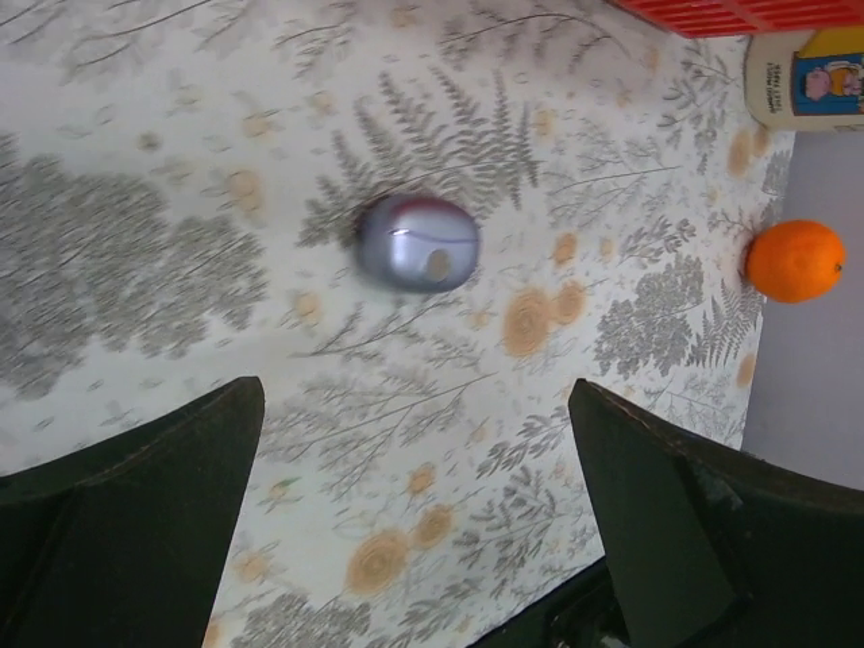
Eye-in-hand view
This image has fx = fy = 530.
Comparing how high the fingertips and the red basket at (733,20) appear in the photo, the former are lower.
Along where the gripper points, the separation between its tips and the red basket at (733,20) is 25.7 cm.
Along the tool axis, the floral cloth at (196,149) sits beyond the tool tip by 10.3 cm.
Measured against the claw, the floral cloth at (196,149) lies left.
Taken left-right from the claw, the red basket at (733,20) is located 18.4 cm to the right.
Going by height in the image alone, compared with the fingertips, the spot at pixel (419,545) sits lower.
